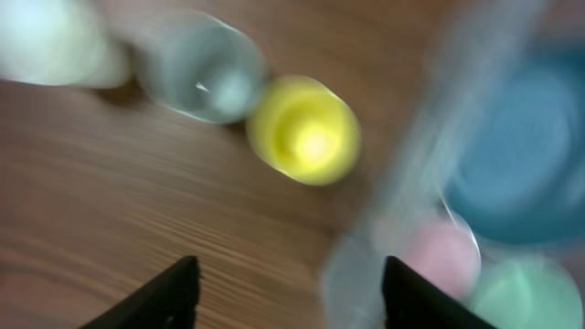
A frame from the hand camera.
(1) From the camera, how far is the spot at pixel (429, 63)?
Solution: 13 inches
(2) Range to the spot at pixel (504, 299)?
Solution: 14 inches
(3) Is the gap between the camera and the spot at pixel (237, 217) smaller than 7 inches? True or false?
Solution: False
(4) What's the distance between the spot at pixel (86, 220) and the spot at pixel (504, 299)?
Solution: 19 inches
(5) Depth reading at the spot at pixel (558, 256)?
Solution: 14 inches
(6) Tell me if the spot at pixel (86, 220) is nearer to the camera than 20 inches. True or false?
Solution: True
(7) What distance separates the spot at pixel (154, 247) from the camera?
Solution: 13 inches
